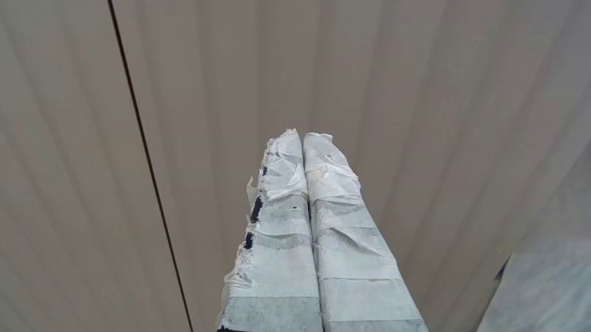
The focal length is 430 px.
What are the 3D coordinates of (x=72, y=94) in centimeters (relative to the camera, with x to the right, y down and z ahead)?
(-18.8, -6.0, 34.4)

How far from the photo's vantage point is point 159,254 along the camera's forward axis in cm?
49.9

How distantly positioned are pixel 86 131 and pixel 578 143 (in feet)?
1.462

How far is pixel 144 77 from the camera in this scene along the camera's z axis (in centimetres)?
33.5

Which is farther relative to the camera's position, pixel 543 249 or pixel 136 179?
pixel 543 249

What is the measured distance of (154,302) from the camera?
22.74 inches

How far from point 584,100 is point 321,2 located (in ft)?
0.783

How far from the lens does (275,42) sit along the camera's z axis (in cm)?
32.1

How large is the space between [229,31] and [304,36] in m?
0.056

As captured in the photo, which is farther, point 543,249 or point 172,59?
point 543,249

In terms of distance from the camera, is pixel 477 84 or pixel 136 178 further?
pixel 136 178

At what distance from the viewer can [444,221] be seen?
0.470 meters

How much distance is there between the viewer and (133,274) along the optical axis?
529mm

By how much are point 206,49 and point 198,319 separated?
0.434 metres

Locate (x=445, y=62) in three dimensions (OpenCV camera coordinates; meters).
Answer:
(0.117, -0.081, 0.338)

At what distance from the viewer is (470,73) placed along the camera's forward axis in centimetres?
34.5

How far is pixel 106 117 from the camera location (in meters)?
0.361
